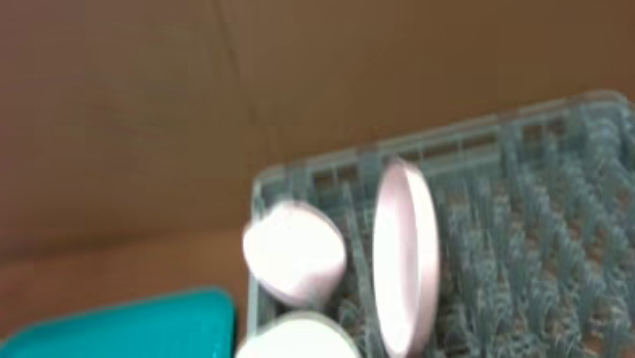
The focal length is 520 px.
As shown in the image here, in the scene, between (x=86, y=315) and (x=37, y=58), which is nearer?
(x=37, y=58)

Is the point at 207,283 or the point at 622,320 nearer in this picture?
the point at 622,320

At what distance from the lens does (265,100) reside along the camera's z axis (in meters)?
0.668

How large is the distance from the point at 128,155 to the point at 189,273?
17.4cm

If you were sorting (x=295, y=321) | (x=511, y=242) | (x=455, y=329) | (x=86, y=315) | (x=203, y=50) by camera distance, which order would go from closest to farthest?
(x=295, y=321) → (x=455, y=329) → (x=511, y=242) → (x=203, y=50) → (x=86, y=315)

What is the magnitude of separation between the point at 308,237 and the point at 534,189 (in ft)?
0.968

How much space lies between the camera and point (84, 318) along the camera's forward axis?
69.6 cm

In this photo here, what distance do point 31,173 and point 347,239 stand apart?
1.404ft

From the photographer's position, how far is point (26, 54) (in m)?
0.642

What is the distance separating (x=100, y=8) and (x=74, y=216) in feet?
1.055

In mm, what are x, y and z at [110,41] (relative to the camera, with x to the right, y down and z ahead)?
(-227, -153, 627)

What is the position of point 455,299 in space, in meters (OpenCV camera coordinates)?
(0.151, 0.132, 0.554)

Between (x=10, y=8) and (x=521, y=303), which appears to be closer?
(x=521, y=303)

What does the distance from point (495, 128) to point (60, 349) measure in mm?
609

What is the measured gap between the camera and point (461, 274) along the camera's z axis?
570mm

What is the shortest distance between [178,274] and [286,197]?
0.617ft

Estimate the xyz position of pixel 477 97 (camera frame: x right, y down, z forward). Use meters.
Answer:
(0.206, -0.105, 0.656)

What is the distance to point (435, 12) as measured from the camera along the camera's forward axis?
23.36 inches

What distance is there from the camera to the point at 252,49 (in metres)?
0.627

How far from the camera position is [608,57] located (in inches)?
24.35

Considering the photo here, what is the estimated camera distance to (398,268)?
0.527 m

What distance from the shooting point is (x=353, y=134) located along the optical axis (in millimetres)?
694

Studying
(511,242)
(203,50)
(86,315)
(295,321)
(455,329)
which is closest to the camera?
(295,321)
